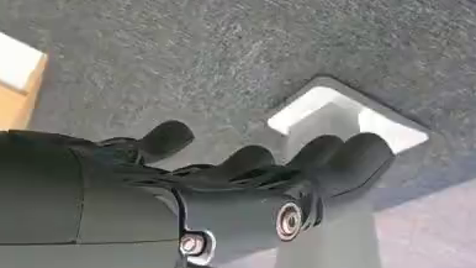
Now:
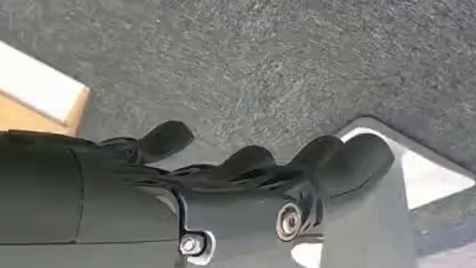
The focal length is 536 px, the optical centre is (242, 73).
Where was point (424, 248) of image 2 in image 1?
[382, 203]
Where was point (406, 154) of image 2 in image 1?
[363, 112]
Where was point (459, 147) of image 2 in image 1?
[412, 103]
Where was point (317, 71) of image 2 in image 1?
[275, 31]
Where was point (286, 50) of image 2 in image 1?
[244, 11]
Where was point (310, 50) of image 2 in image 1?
[267, 10]
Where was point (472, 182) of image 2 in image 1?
[426, 136]
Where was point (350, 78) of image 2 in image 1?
[307, 38]
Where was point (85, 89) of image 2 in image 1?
[43, 56]
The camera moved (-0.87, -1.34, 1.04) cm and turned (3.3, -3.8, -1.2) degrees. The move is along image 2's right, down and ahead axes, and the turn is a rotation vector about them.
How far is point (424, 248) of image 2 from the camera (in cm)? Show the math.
Same point in image 1: (382, 203)
Lens distortion: small
Corrected for the turn = (382, 203) rotated by (-3.3, 3.8, 1.2) degrees = (420, 243)
Parallax in y = 243 - 248 = -5 px, too small to triangulate
Depth: about 136.5 cm
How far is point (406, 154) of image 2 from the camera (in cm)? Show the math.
Same point in image 1: (363, 112)
Lens distortion: small
Corrected for the turn = (363, 112) rotated by (-3.3, 3.8, 1.2) degrees = (401, 147)
Parallax in y = 147 - 154 = -7 px, too small to triangulate
Depth: about 106.6 cm
